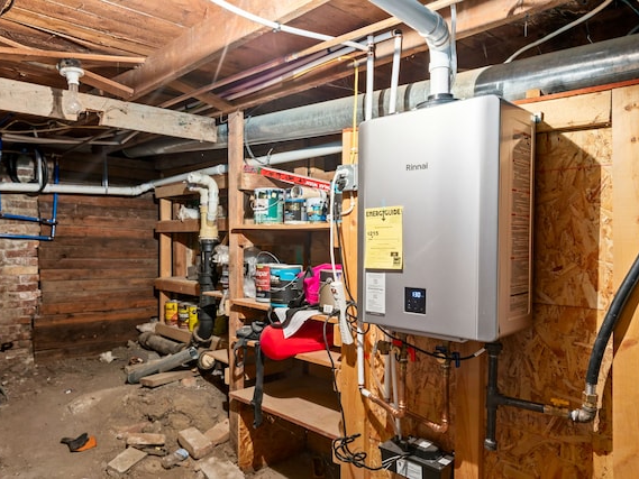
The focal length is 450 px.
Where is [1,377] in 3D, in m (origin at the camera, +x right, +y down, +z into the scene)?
(-2.42, 1.05, 3.33)

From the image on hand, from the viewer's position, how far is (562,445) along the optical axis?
4.25 ft

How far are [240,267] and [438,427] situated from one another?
1.37 metres

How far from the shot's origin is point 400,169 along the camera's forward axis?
4.00 feet

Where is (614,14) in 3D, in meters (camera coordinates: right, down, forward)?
(1.05, -0.80, 1.61)

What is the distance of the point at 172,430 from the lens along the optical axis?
2.66 meters

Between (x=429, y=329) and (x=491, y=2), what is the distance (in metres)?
0.99

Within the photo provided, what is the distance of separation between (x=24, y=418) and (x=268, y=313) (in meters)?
1.93

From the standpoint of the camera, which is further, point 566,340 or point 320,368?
point 320,368

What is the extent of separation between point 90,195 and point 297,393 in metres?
2.60

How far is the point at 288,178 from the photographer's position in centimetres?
203

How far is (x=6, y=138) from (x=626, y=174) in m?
3.49

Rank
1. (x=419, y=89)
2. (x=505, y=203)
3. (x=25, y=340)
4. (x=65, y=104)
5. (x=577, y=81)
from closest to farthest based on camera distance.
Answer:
1. (x=505, y=203)
2. (x=577, y=81)
3. (x=419, y=89)
4. (x=65, y=104)
5. (x=25, y=340)

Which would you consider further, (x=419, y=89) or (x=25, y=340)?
(x=25, y=340)

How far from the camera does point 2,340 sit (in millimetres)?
3430

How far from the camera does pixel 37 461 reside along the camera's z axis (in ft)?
7.89

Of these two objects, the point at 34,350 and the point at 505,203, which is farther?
the point at 34,350

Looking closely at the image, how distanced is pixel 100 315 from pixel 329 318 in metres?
2.81

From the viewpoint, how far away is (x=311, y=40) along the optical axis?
1.77 metres

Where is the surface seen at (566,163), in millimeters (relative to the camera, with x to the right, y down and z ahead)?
(696, -215, 1279)

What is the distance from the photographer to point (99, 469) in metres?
2.35

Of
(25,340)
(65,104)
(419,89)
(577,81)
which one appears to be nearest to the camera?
(577,81)

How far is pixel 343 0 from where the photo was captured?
147 cm
